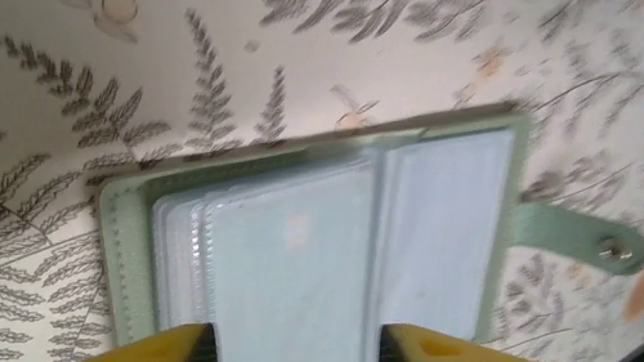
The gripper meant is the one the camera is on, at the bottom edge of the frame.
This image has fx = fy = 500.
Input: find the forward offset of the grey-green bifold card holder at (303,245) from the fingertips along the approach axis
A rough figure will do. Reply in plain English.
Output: In the gripper's forward direction, the gap from the tips to the grey-green bifold card holder at (303,245) measures 5 centimeters.
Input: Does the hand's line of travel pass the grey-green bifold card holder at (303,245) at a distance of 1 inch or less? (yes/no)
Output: Yes.
